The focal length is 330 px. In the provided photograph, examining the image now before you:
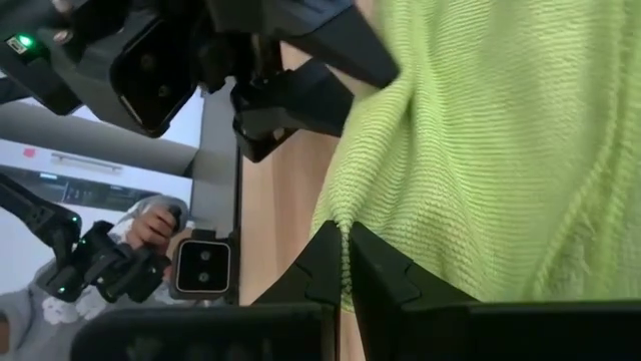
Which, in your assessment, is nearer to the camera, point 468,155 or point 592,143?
point 592,143

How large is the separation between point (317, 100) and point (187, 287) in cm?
19.0

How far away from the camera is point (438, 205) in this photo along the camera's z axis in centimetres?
11.4

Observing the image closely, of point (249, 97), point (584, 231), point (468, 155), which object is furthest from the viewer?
point (249, 97)

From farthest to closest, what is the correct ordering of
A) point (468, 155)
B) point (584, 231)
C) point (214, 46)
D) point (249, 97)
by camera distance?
point (249, 97) > point (214, 46) > point (468, 155) > point (584, 231)

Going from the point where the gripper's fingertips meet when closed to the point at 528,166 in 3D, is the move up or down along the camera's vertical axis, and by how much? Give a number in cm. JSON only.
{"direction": "up", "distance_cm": 2.3}

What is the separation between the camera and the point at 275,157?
11.18 inches

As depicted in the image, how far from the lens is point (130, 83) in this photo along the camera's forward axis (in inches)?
5.40

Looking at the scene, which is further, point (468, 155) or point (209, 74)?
point (209, 74)

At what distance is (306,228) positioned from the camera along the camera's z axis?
220 millimetres

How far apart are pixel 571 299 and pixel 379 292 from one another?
67mm

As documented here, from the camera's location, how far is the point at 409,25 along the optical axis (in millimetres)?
142

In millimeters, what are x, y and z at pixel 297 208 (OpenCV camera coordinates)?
(-16, 19, 236)

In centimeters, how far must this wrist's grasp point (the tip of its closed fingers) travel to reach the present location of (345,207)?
1.0

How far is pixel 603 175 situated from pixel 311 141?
0.172 metres

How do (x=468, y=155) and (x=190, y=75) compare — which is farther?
(x=190, y=75)

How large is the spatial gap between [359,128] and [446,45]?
0.058m

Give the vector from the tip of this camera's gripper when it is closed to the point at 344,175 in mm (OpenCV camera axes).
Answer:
(-2, -20, 6)

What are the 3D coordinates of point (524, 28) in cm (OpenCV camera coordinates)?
(7.3, -5.5, 11.5)

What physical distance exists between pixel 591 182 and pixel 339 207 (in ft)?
0.248

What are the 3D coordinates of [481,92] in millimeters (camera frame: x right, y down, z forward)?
(64, -35, 127)

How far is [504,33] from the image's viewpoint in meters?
0.123

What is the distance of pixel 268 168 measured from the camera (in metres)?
0.291

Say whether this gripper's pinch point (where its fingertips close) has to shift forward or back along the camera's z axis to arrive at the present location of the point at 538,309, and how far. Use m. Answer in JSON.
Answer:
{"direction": "back", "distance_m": 0.074}

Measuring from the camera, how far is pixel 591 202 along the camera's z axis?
0.095 m

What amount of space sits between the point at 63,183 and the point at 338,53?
9.656 feet

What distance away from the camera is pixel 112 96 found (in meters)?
0.137
